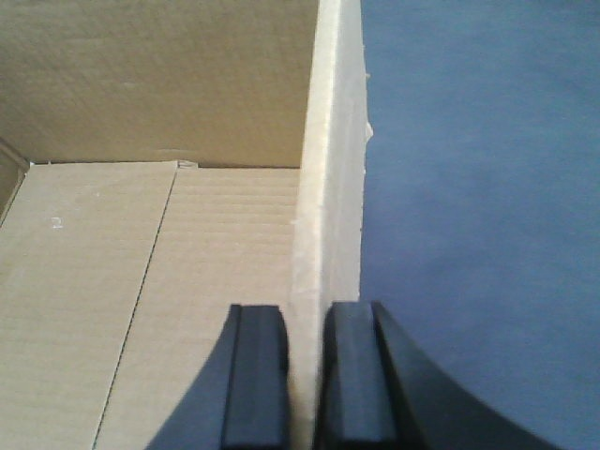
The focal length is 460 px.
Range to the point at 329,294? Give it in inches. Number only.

4.2

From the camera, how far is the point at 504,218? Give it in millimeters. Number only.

557

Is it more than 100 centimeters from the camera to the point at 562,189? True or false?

False

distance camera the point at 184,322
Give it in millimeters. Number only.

304

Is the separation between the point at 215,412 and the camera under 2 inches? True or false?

False

